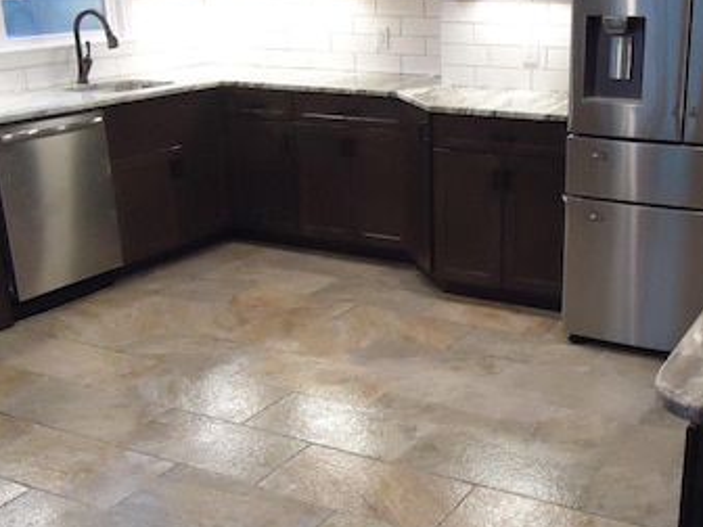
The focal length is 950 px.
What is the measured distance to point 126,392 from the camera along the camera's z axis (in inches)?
140

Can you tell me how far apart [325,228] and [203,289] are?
2.49 feet

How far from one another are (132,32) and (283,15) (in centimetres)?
82

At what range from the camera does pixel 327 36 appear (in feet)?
17.7

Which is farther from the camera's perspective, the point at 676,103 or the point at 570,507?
the point at 676,103

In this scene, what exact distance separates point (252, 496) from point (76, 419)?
34.2 inches

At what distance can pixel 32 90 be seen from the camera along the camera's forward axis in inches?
191

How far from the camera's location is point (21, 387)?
363cm

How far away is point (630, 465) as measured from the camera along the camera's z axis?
281 centimetres

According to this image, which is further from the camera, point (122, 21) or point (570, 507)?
point (122, 21)

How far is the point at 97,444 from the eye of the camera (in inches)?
125

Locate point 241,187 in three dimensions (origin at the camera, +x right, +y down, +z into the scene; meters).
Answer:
(-0.59, -0.41, 5.30)

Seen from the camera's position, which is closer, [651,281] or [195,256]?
[651,281]

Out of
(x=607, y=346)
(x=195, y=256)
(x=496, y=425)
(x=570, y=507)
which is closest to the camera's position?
(x=570, y=507)

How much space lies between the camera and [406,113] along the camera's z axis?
14.9 feet

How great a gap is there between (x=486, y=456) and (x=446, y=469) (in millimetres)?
146

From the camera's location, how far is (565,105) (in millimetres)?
4051

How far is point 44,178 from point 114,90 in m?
0.78

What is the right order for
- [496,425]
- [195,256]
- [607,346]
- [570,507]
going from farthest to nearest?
[195,256], [607,346], [496,425], [570,507]

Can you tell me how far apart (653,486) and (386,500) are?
79 cm

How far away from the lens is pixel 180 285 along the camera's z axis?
4.72 m

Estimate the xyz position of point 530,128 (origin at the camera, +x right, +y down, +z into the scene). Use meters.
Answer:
(0.74, -0.56, 3.91)

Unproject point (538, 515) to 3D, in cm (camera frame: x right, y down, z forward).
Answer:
(52, 71, 259)
